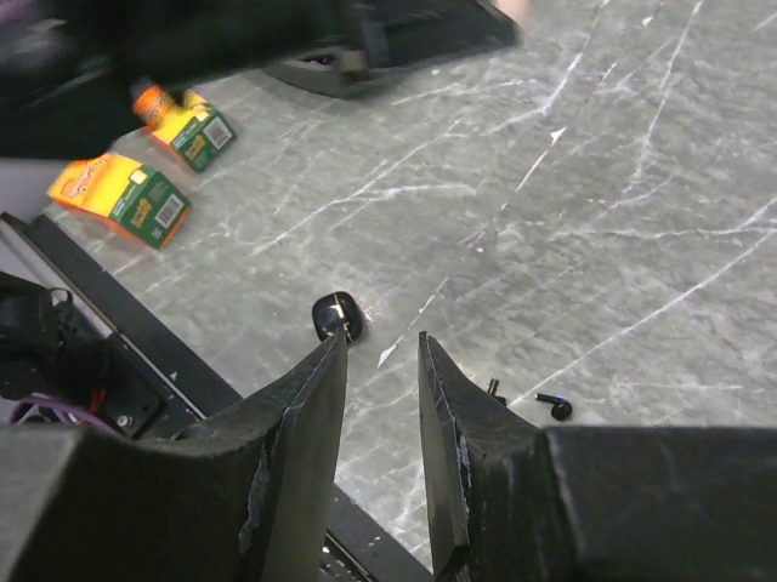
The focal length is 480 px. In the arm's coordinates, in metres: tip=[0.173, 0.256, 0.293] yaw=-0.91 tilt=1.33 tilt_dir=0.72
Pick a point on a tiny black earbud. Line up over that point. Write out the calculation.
Tiny black earbud: at (562, 409)
Going straight down, the gripper lands at: (469, 454)
Offset right in the picture ≈ 0.079 m
Offset up in the picture ≈ 0.033 m
Picture right, in the arm's axes = (cos(yaw), sin(yaw)) = (cos(-0.91), sin(-0.91)) = (0.614, -0.790)
Picture up, in the arm's axes = (-sin(yaw), cos(yaw)) = (0.790, 0.614)
Move = offset right × picture right + offset up × picture up = 0.079 × (0.614, -0.790) + 0.033 × (0.790, 0.614) = (0.075, -0.042) m
Goal = tip + move = (0.173, 0.256) + (0.075, -0.042) = (0.248, 0.214) m
Length of the move = √(0.075² + (-0.042)²) = 0.086 m
Lined up already (within 0.02 m)? 0.086 ≥ 0.02, so no
